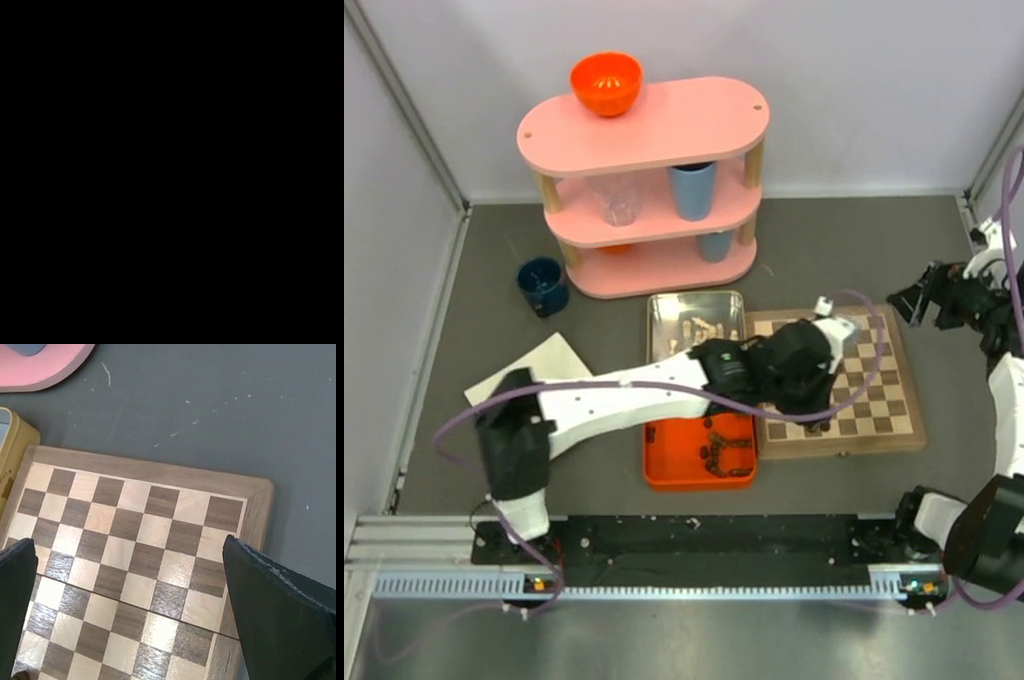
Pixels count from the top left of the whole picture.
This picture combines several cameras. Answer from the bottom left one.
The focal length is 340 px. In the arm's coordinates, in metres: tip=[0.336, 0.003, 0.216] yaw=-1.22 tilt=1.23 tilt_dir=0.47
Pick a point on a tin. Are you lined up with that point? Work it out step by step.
Tin: at (1, 497)
Where the gripper would land if lowered straight down: (196, 582)
Error right in the image ≈ -0.224 m
Error up in the image ≈ 0.104 m
Image right, in the arm's axes = (cos(yaw), sin(yaw)) = (cos(-1.22), sin(-1.22)) = (0.344, -0.939)
Image up, in the arm's axes = (-sin(yaw), cos(yaw)) = (0.939, 0.344)
Move = error right × image right + error up × image up = -0.224 × (0.344, -0.939) + 0.104 × (0.939, 0.344) = (0.021, 0.246) m
New position = tip + move = (0.336, 0.003) + (0.021, 0.246) = (0.357, 0.249) m
Distance to move = √(0.021² + 0.246²) = 0.247 m
Lined up (within 0.02 m)? 0.247 ≥ 0.02, so no
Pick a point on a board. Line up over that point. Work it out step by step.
Board: at (139, 540)
Where the gripper would land if lowered straight down: (196, 582)
Error right in the image ≈ -0.053 m
Error up in the image ≈ 0.043 m
Image right, in the arm's axes = (cos(yaw), sin(yaw)) = (cos(-1.22), sin(-1.22)) = (0.344, -0.939)
Image up, in the arm's axes = (-sin(yaw), cos(yaw)) = (0.939, 0.344)
Move = error right × image right + error up × image up = -0.053 × (0.344, -0.939) + 0.043 × (0.939, 0.344) = (0.022, 0.065) m
New position = tip + move = (0.336, 0.003) + (0.022, 0.065) = (0.358, 0.068) m
Distance to move = √(0.022² + 0.065²) = 0.069 m
Lined up before the move (within 0.02 m)? 0.069 ≥ 0.02, so no
